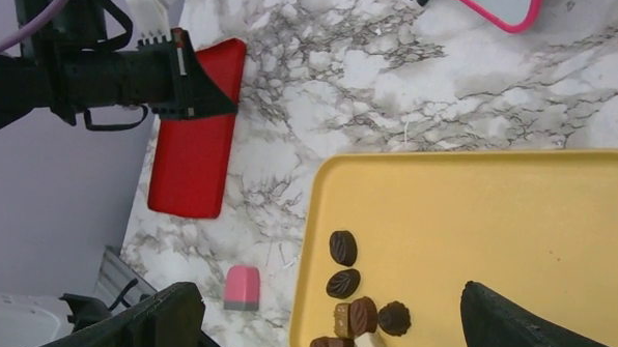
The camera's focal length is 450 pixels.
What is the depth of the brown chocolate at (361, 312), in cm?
39.7
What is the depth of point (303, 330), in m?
0.468
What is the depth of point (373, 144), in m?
0.441
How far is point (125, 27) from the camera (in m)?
0.468
